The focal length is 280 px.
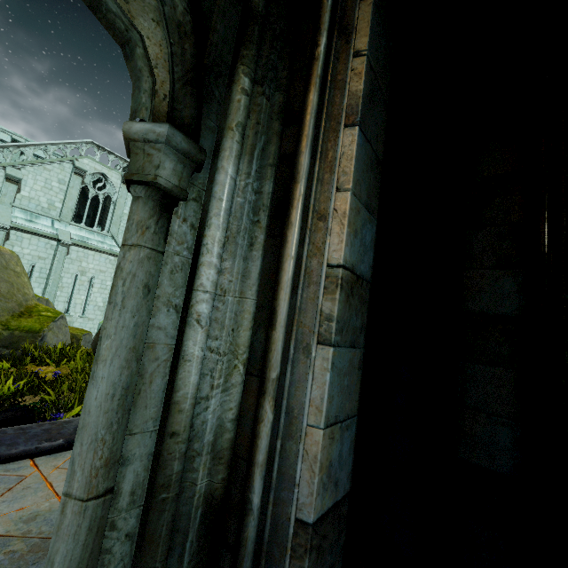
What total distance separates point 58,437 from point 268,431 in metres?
3.42

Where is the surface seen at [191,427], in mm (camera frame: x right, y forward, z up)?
(-312, 956, -482)

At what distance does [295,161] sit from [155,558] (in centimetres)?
145

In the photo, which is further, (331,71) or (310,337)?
(331,71)

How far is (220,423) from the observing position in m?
1.02

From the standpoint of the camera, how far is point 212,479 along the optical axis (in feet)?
3.26

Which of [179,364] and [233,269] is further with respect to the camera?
[233,269]

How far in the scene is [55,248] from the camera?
757 inches

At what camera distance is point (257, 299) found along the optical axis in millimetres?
1202

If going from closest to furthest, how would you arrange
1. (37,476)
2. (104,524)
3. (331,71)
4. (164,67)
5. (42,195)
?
(104,524)
(164,67)
(331,71)
(37,476)
(42,195)

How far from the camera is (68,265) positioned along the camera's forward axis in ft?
65.2

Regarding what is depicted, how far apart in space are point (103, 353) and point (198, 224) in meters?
0.55

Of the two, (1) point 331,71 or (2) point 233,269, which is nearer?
(2) point 233,269

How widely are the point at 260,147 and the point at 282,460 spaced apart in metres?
1.22

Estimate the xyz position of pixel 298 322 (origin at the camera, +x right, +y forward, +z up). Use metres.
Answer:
(0.06, 1.13, -0.15)

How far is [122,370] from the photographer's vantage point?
0.89m

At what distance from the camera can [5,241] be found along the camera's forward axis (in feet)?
56.7

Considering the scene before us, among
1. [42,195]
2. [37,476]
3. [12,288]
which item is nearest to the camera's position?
[37,476]

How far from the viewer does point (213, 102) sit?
115 centimetres

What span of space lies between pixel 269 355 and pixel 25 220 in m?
23.9

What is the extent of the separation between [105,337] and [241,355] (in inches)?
17.6

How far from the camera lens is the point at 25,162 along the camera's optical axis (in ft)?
60.7

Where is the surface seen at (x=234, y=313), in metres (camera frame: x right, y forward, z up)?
(-0.19, 1.07, -0.11)
